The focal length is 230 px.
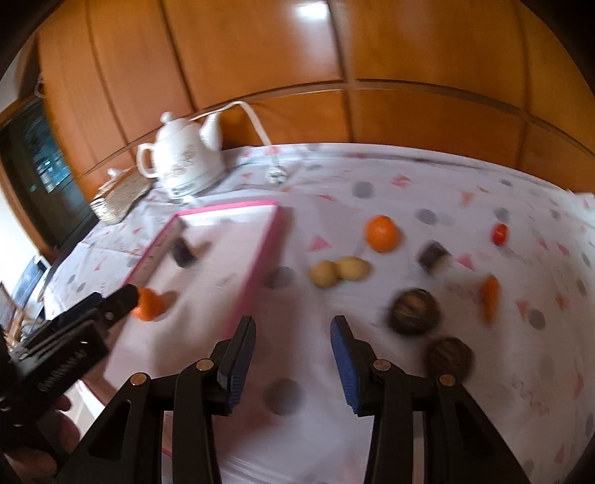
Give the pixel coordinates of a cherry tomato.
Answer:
(499,232)

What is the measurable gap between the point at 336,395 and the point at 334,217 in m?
0.215

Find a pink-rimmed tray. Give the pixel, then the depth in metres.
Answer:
[268, 238], 0.258 metres

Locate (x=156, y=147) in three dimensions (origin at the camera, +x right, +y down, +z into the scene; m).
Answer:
(-0.286, -0.237, 0.375)

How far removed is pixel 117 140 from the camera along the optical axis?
0.595m

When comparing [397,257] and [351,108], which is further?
[351,108]

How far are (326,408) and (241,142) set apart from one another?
1.824 ft

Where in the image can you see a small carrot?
[490,293]

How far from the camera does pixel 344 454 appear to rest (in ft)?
0.385

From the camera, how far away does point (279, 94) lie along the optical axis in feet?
1.275

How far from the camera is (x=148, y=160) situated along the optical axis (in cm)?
64.4

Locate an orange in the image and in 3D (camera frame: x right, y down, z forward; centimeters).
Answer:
[148, 303], at (-15.9, 4.8, 21.3)

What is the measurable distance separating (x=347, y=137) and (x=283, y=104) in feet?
0.504

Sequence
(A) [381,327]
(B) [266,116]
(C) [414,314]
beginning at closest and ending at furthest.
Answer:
(C) [414,314], (A) [381,327], (B) [266,116]

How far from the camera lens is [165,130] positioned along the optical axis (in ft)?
1.189

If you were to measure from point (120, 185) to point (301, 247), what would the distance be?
1.873 ft

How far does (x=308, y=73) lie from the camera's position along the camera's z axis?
1.100 ft

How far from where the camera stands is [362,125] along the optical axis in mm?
390

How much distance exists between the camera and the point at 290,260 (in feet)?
0.844

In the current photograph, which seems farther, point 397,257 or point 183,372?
point 397,257

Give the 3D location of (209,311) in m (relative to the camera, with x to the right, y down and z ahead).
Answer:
(-0.088, 0.054, 0.227)
